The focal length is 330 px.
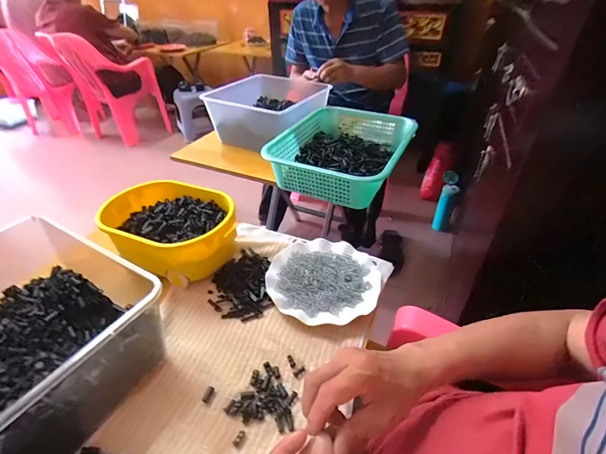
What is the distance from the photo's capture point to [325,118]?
99.7 centimetres

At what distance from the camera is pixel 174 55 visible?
7.867ft

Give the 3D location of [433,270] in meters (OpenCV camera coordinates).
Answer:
(0.553, 0.184, 1.398)

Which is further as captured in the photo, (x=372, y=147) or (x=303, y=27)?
(x=303, y=27)

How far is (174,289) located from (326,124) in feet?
2.189

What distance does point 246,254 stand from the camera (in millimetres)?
621

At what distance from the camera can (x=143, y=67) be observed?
6.924 ft

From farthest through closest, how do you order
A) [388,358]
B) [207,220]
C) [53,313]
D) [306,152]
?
[306,152], [207,220], [53,313], [388,358]

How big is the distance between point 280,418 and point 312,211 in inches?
43.00

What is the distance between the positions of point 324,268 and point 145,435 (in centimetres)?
33.3

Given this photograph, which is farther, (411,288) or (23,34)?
(23,34)

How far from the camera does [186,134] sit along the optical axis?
7.768ft

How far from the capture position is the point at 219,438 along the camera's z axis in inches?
14.99

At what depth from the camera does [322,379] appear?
32.0 centimetres

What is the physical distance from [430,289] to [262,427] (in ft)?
3.871

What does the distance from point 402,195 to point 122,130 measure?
1961mm

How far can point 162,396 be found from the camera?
1.373 ft

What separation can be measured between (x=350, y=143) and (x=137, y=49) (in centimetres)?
211.6

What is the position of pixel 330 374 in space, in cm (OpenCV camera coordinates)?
(2.6, 14.3, 32.1)

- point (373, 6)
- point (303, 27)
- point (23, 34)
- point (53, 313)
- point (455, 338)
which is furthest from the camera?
point (23, 34)

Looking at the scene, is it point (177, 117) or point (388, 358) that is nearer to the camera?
point (388, 358)

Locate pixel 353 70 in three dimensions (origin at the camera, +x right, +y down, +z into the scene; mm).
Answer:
(190, -583, 1234)

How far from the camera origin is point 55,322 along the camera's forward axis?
44.9 centimetres
